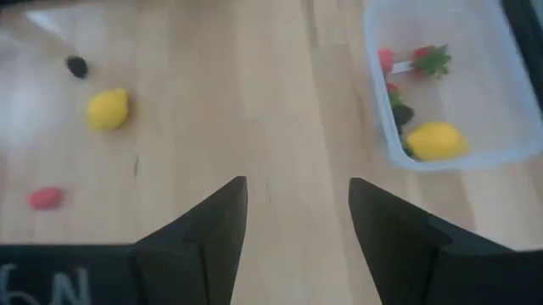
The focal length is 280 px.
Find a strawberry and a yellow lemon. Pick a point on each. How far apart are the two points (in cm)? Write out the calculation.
Strawberry: at (430, 58), depth ≈ 30.7 cm
Yellow lemon: at (108, 105), depth ≈ 33.4 cm
Gap in the image plane ≈ 38.3 cm
Depth gap = 33.4 − 30.7 = 2.7 cm
Distance = √(gap in the image plane² + depth gap²) = √(38.3² + 2.7²) = 38.4 cm
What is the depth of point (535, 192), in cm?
29.5
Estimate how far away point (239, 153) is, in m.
0.338
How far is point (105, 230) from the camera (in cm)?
33.2
